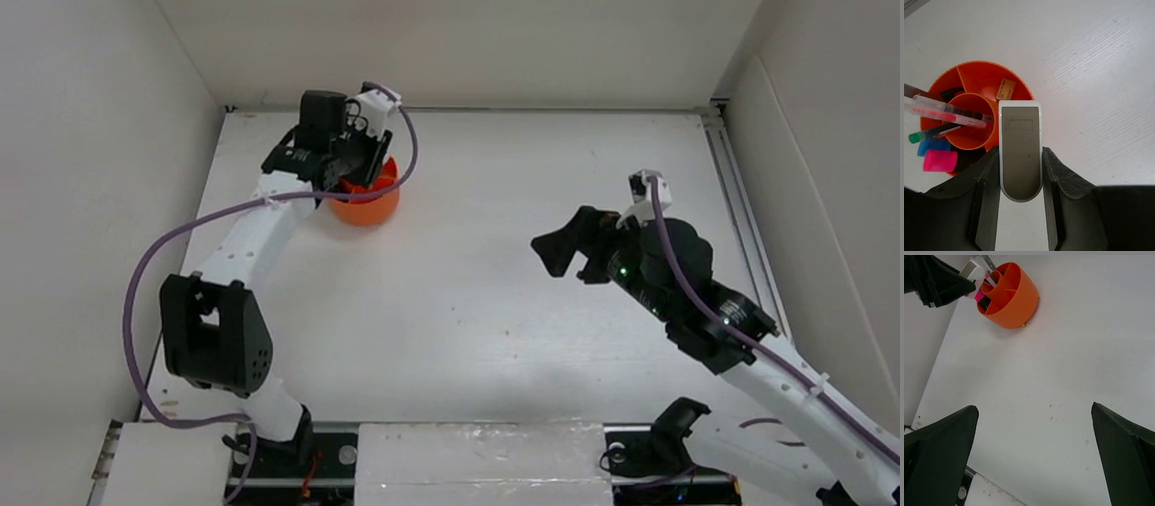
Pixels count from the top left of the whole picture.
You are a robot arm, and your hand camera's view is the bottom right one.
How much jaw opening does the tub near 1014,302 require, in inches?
4.4 in wide.

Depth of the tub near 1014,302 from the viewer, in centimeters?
47.1 cm, roughly.

